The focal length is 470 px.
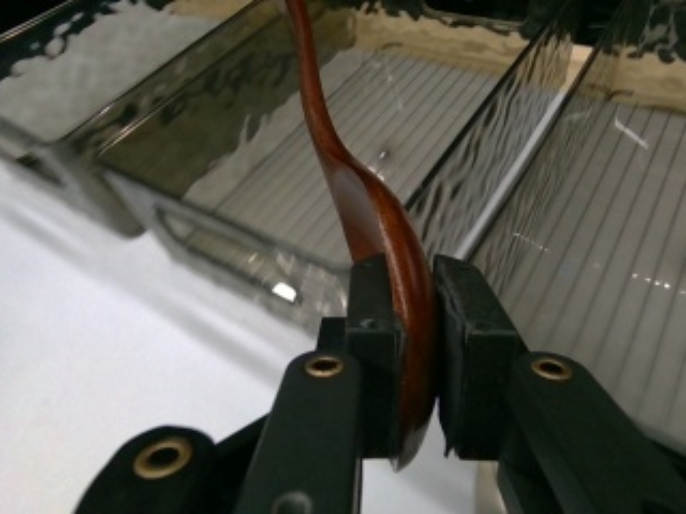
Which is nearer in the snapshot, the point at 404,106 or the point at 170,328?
the point at 170,328

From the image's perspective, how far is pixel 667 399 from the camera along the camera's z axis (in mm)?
182

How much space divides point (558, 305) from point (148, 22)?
1.312ft

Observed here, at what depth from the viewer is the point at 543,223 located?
244mm

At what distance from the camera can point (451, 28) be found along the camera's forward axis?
0.343 meters

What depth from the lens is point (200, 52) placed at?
281 millimetres

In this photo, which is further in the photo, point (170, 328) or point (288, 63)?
point (288, 63)

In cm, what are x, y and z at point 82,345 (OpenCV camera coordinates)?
(-13.8, 4.7, 25.2)

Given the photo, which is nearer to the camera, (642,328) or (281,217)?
(642,328)

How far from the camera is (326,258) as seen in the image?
0.256 metres

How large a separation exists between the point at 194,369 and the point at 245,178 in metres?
0.134

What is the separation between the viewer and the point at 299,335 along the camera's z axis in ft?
0.755

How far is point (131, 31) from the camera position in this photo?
398 millimetres

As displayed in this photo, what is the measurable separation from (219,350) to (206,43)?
0.182m

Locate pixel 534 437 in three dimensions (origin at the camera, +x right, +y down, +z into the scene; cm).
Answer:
(2.5, 2.3, 5.9)

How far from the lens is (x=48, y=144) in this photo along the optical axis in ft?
0.777

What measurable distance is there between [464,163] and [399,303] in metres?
0.134
